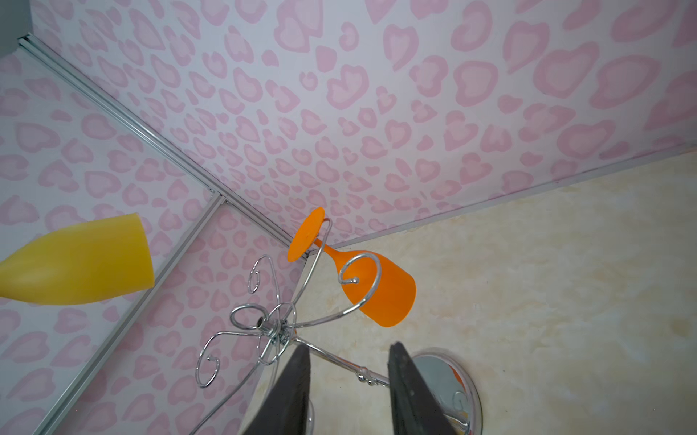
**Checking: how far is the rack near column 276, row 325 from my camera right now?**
23.8 centimetres

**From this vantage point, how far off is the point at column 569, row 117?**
40.7 centimetres

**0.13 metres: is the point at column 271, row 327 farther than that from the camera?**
Yes

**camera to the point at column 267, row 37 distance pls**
46.7 centimetres

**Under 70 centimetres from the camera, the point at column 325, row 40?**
Yes

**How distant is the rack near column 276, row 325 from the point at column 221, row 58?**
55.2 centimetres

